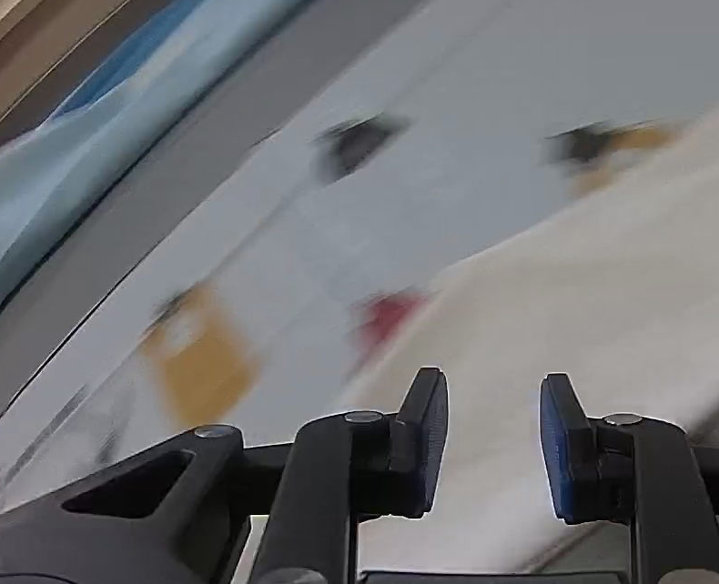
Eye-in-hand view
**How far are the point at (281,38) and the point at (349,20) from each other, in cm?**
9 cm

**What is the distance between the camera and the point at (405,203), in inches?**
15 in

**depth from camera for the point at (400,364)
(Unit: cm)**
30 cm

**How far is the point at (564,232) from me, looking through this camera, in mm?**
305 mm

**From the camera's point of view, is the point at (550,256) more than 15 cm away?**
Yes

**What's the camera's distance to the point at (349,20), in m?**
0.57 m

